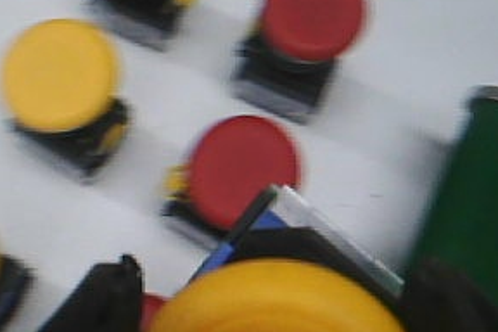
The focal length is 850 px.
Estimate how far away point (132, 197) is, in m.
0.338
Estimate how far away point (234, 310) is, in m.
0.104
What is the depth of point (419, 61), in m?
0.372
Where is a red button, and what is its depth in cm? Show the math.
Position in the image: (313, 16)
Opposite edges: (267, 0), (361, 21)
Apparent size = √((361 − 267)² + (21 − 0)²) = 96 px
True size ≈ 3.3 cm
Depth = focal length × true size / apparent size = 850 × 3.3 / 96 = 29.2 cm
